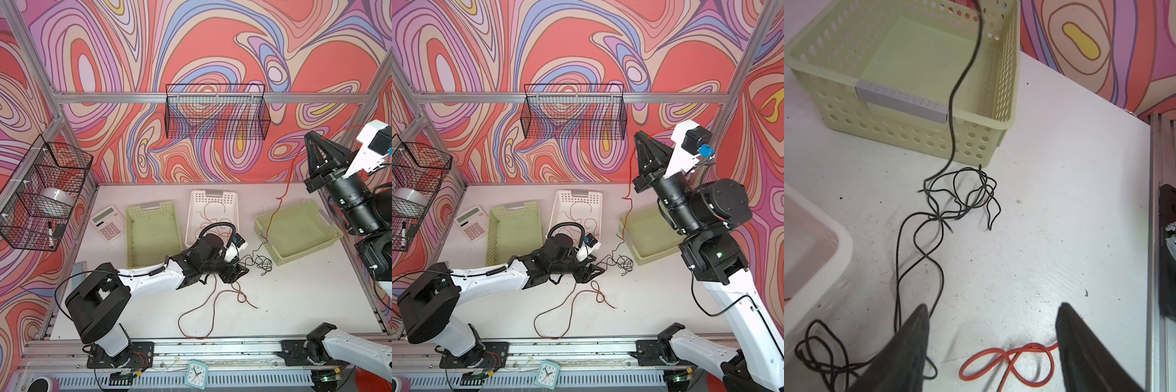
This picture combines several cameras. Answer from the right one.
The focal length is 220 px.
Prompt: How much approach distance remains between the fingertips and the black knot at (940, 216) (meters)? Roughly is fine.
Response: 0.14 m

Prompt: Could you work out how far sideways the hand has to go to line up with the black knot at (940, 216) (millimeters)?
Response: 55 mm to the left

